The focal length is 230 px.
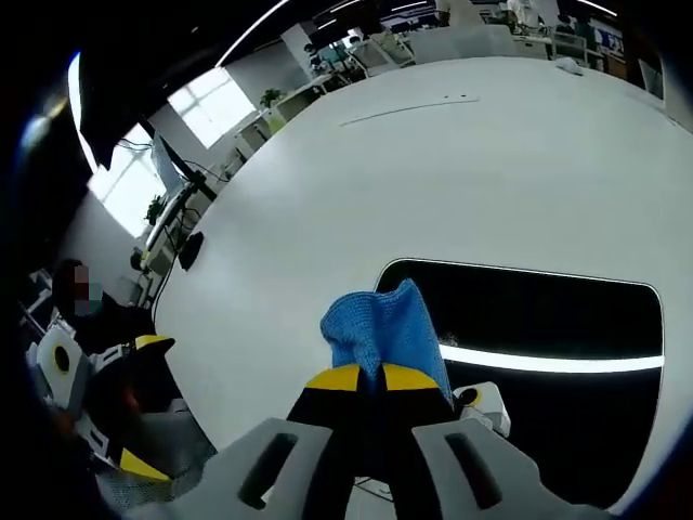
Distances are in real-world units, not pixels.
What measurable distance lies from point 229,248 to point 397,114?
0.393 metres

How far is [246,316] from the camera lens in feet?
0.726

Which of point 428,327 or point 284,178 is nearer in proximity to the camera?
point 428,327

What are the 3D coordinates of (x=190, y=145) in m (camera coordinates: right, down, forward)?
(-3.478, -2.400, 3.239)

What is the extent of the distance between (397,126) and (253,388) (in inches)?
16.16

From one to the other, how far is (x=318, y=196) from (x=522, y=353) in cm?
27.9

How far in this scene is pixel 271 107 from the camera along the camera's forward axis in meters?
3.029

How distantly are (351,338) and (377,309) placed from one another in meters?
0.021

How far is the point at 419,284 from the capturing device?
5.99 inches

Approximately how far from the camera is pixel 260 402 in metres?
0.154

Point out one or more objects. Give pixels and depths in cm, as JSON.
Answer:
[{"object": "blue cleaning cloth", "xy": [387, 325], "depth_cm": 11.7}]

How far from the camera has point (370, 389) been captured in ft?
0.302

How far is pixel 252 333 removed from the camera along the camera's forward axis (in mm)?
203

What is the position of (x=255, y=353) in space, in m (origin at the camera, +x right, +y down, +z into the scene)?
(-0.099, 0.087, 0.187)

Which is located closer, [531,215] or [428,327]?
[428,327]

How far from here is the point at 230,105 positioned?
3.485 metres

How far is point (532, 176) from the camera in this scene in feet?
0.528

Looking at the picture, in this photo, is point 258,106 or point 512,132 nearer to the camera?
point 512,132
